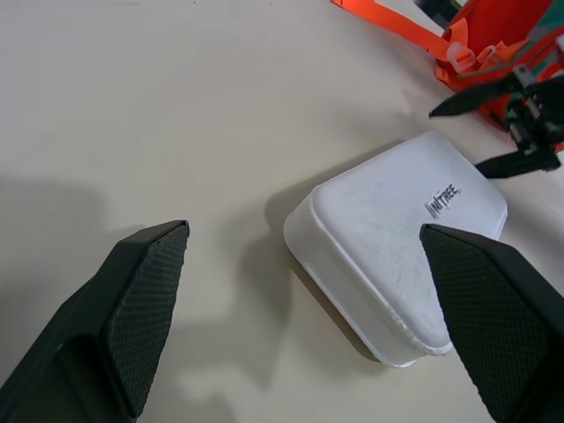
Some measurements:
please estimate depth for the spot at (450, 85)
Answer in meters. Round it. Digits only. 0.42
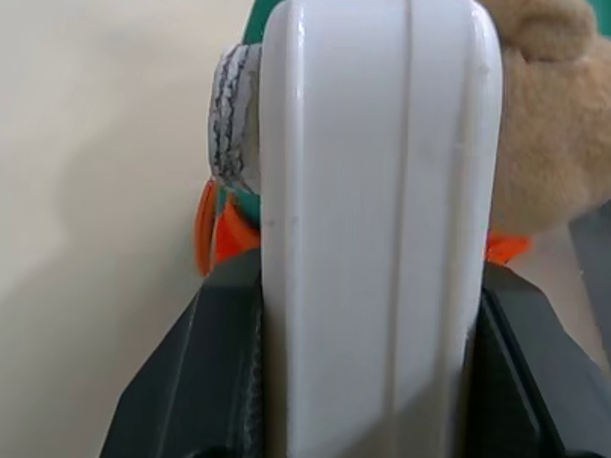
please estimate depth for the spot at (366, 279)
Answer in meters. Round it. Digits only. 0.07
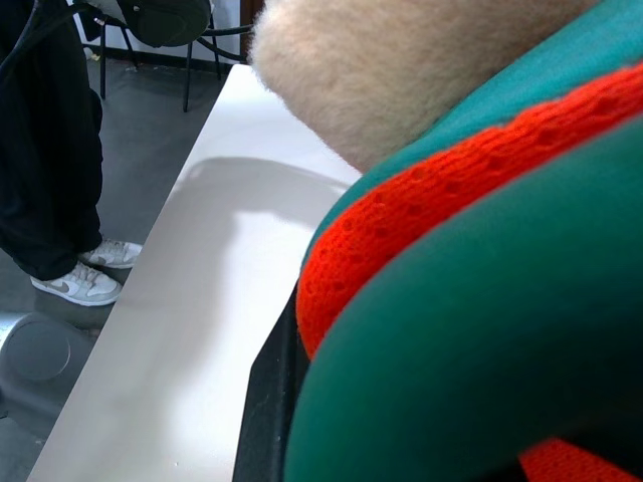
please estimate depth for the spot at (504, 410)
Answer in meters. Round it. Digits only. 0.05
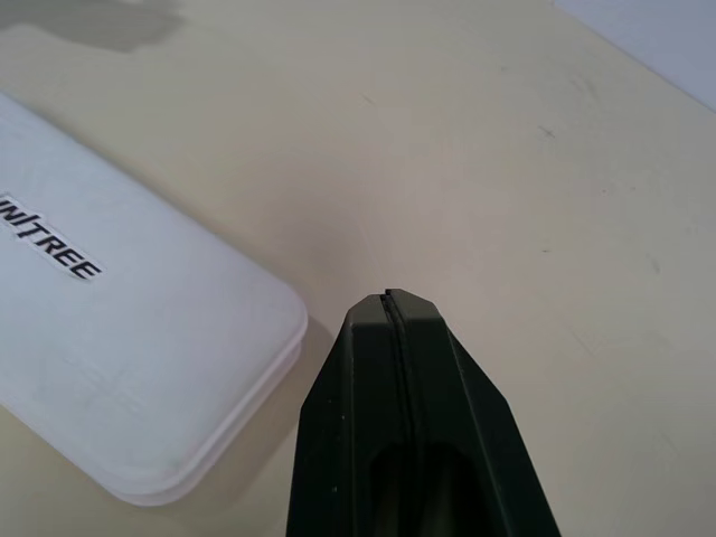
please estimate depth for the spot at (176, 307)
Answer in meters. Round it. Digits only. 0.16
